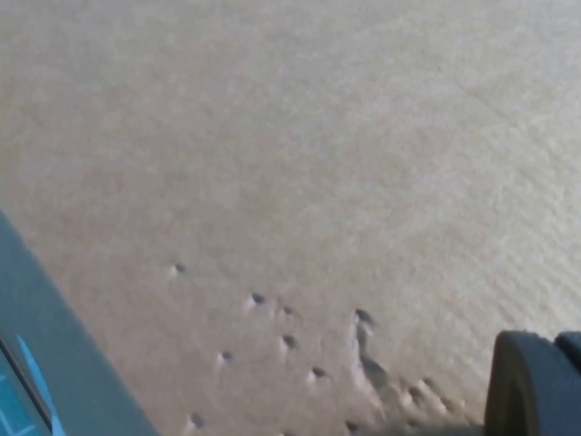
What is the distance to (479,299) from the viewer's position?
0.458ft

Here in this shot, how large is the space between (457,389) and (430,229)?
0.127 feet

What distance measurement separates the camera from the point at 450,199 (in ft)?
0.516

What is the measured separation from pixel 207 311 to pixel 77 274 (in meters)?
0.027

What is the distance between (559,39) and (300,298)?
12.6cm

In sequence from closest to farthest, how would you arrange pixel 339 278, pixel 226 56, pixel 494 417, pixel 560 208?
pixel 494 417 → pixel 339 278 → pixel 560 208 → pixel 226 56

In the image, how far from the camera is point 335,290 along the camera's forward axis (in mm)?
137

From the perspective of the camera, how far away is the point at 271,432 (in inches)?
4.58

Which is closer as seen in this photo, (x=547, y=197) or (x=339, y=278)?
(x=339, y=278)

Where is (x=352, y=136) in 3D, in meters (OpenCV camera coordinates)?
(0.015, -0.020, 0.167)

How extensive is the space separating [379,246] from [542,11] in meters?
0.114

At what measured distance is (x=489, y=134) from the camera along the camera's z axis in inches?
6.84

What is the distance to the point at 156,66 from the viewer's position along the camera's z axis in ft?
0.575

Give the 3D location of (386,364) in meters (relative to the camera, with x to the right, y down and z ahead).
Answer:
(0.018, 0.028, 0.127)

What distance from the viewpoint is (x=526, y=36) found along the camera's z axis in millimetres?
203

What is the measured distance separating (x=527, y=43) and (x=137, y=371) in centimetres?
14.9

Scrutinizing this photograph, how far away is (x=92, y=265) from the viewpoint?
0.440 feet

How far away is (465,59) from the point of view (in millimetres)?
193

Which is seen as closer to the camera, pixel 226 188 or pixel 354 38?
pixel 226 188

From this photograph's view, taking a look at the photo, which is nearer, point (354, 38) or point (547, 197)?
point (547, 197)

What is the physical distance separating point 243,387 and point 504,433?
0.045 metres

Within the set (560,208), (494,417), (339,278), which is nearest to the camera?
(494,417)

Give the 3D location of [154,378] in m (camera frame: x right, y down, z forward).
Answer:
(-0.025, 0.029, 0.120)
